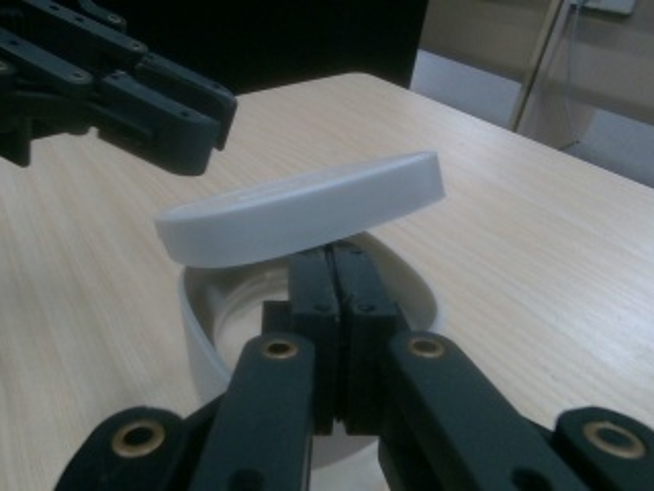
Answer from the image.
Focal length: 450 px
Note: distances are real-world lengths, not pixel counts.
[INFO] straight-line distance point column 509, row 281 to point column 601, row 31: 1448 mm
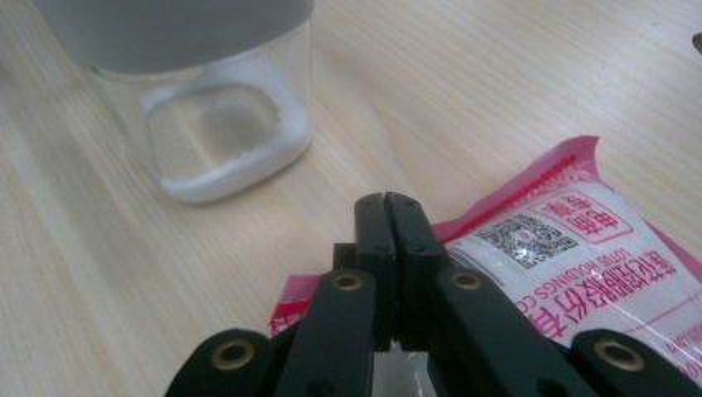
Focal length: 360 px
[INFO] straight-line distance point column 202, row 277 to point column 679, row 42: 360 mm
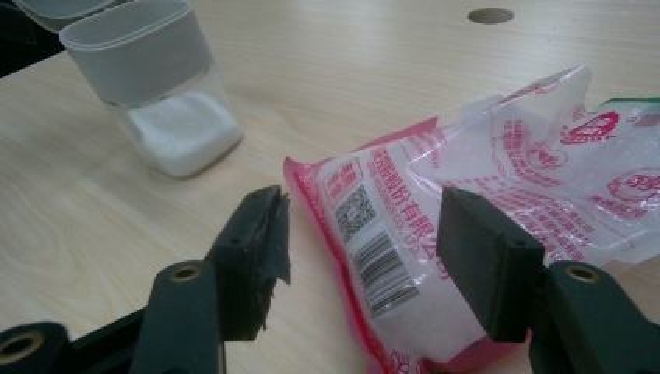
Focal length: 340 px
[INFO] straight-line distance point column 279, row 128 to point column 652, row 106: 235 mm
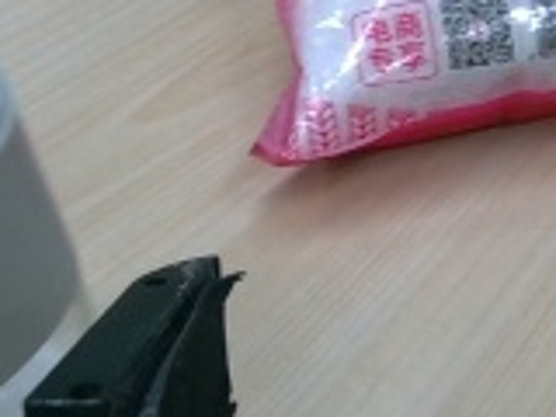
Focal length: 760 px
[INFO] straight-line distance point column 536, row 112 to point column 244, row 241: 106 mm
